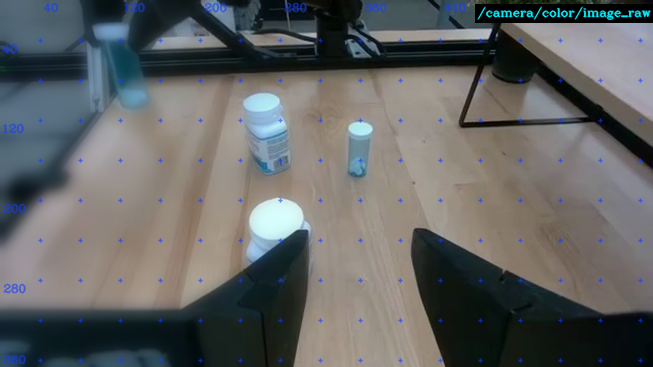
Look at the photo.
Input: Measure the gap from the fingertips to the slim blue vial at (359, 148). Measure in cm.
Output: 26
